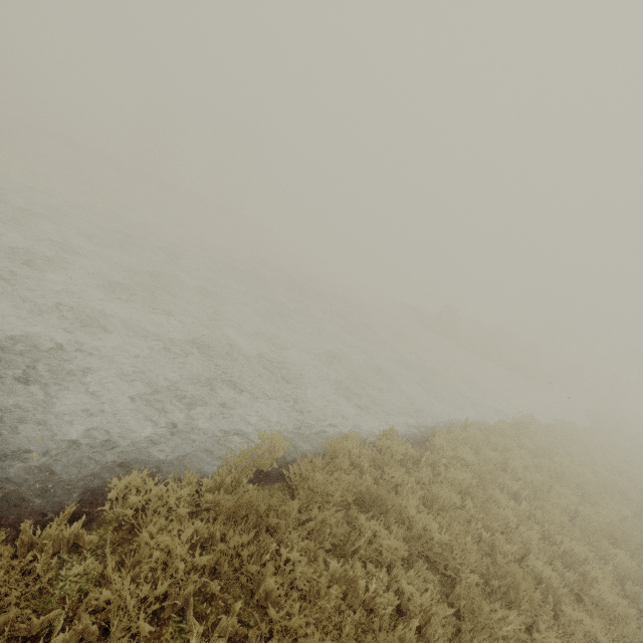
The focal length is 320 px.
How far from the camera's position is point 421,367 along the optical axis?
16375mm

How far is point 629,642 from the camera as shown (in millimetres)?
4340

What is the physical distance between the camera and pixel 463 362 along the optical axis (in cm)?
2333

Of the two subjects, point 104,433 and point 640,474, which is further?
point 640,474

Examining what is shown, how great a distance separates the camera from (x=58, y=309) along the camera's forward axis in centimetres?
704

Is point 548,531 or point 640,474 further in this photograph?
point 640,474

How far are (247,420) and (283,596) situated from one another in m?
3.38

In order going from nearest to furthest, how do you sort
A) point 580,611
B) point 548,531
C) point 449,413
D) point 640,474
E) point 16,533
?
point 16,533
point 580,611
point 548,531
point 449,413
point 640,474

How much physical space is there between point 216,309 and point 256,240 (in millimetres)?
30106

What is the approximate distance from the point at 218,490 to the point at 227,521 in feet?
1.61

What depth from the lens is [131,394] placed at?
562 centimetres

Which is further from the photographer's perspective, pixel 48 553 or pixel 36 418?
pixel 36 418

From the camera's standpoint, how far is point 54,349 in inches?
229

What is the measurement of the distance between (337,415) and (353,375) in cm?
321

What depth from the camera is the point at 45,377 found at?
5133 mm

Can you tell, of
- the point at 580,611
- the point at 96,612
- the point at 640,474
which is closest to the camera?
the point at 96,612

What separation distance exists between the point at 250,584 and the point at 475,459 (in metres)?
6.23

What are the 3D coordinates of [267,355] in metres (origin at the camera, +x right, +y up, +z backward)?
(-1.61, -1.01, -9.63)

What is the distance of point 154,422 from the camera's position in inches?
207

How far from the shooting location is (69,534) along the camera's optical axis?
303 centimetres
